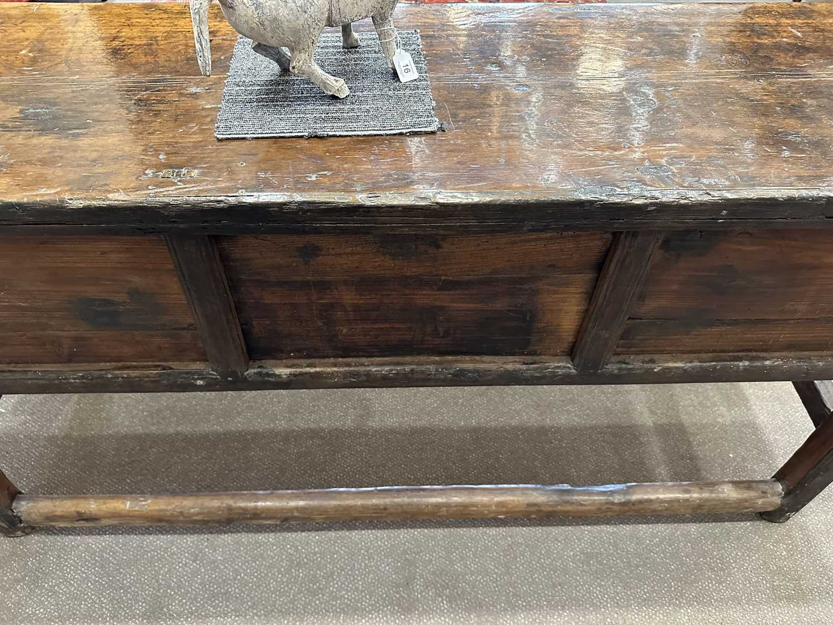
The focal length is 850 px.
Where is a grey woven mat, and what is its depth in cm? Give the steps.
Location: (321, 111)
Edge pixels: (221, 103), (429, 88)
Apparent size = sqrt((429 - 221)^2 + (103 - 88)^2) = 209 px
Actual size: about 37.4 cm
Depth = focal length * actual size / apparent size = 850 * 37.4 / 209 = 152.1 cm
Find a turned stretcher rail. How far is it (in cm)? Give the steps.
Location: (398, 503)
Edge pixels: (13, 508), (777, 496)
Apparent size = sqrt((777 - 13)^2 + (508 - 496)^2) = 764 px
Actual size: about 155.7 cm
Depth = focal length * actual size / apparent size = 850 * 155.7 / 764 = 173.2 cm
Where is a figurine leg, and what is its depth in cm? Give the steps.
Location: (316, 71)
Edge pixels: (291, 49), (346, 96)
Apparent size = sqrt((346 - 291)^2 + (96 - 49)^2) = 72 px
Actual size: about 12.7 cm
Depth = focal length * actual size / apparent size = 850 * 12.7 / 72 = 149.9 cm
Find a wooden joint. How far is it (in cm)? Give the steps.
Location: (210, 303)
Edge pixels: (186, 236), (238, 379)
Apparent size = sqrt((238 - 186)^2 + (379 - 236)^2) = 152 px
Actual size: about 25.9 cm
Depth = focal length * actual size / apparent size = 850 * 25.9 / 152 = 144.8 cm
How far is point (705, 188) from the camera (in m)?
1.332
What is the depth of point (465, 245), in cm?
141.2
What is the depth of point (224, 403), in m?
2.170
